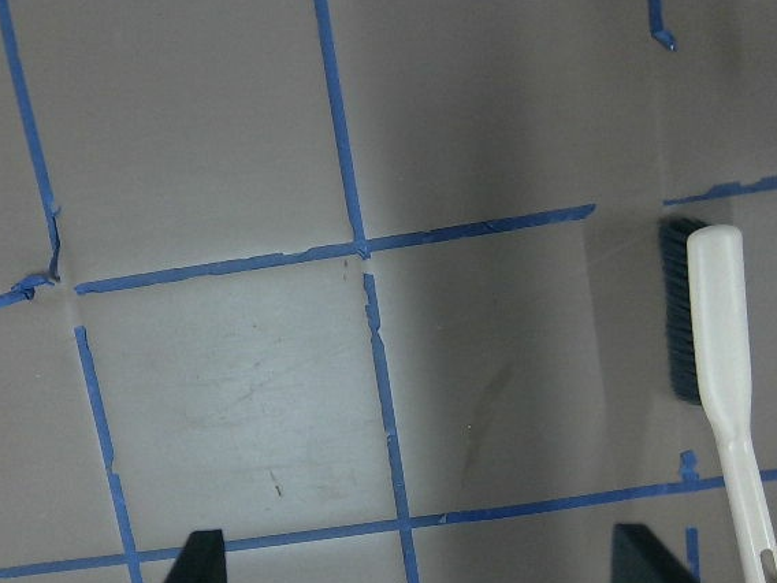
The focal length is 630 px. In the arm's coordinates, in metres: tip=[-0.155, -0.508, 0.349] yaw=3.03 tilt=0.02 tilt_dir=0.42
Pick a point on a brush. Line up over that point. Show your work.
Brush: pixel (703, 256)
Where the gripper would land: (392, 333)
Gap right in the image ≈ 0.219 m
Gap up in the image ≈ 0.060 m
Image right, in the arm's axes = (cos(yaw), sin(yaw)) = (cos(3.03), sin(3.03)) = (-0.994, 0.111)
Image up, in the arm's axes = (-sin(yaw), cos(yaw)) = (-0.111, -0.994)
Move = gap right × image right + gap up × image up = 0.219 × (-0.994, 0.111) + 0.060 × (-0.111, -0.994) = (-0.224, -0.035) m
Goal = tip + move = (-0.155, -0.508) + (-0.224, -0.035) = (-0.379, -0.543) m
Length of the move = √((-0.224)² + (-0.035)²) = 0.227 m
Lined up before the move (within 0.02 m)? 0.227 ≥ 0.02, so no
